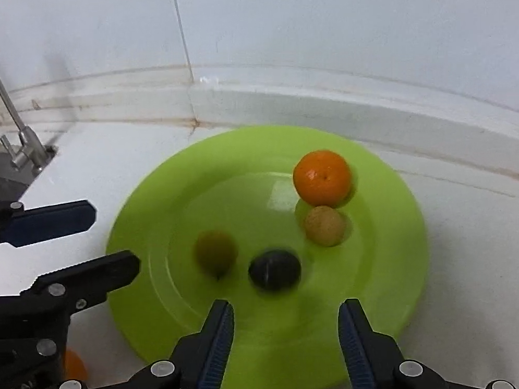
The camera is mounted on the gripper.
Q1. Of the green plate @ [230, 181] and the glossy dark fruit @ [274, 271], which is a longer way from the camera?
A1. Probably the green plate.

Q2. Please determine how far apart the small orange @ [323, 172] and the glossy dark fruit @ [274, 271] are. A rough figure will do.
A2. About 0.07 metres.

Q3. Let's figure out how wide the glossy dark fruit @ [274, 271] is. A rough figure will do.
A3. Around 0.03 metres across.

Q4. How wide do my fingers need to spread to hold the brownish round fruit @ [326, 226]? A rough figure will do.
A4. I'd estimate 0.03 metres.

